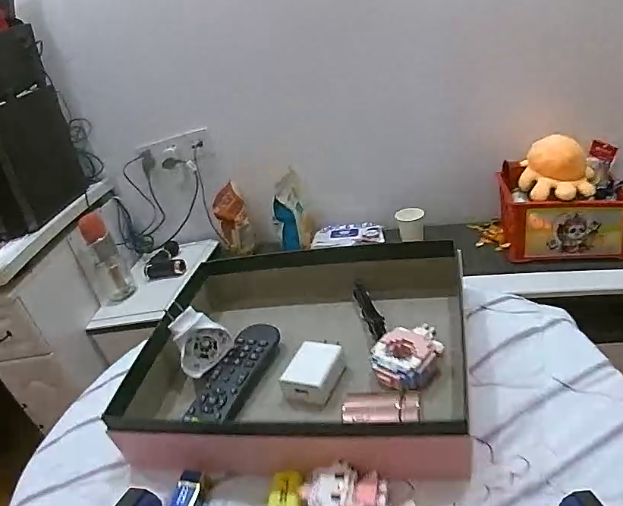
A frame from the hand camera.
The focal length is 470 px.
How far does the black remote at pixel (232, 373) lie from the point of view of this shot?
15.7 in
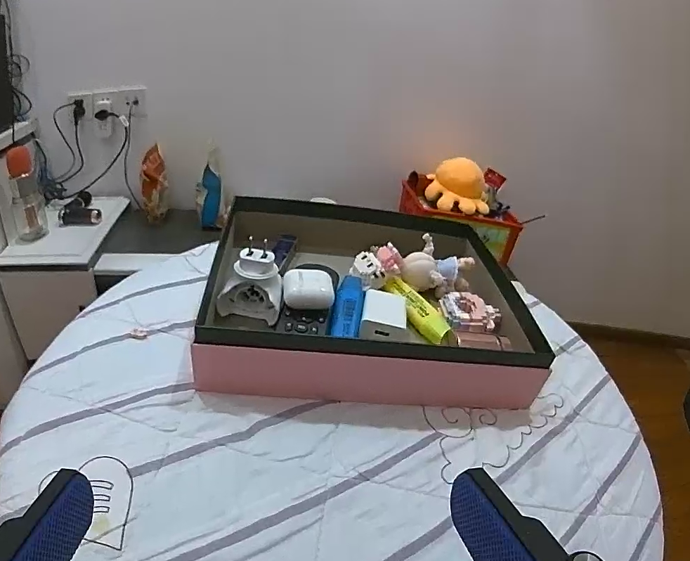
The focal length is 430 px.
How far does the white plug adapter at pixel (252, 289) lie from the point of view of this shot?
14.4 in
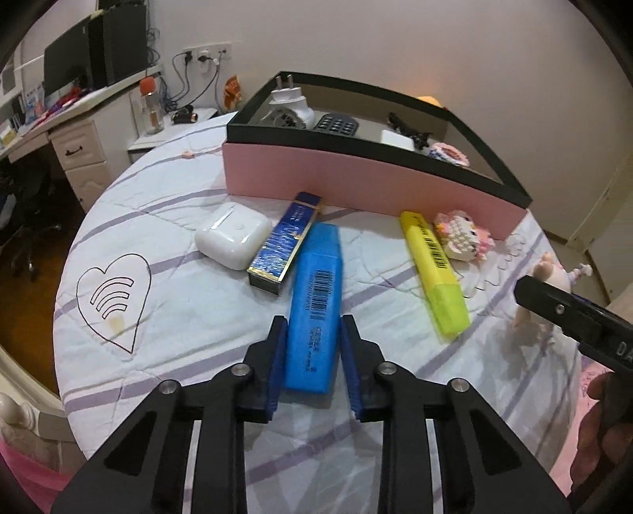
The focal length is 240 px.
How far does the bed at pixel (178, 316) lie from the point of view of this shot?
4.5 in
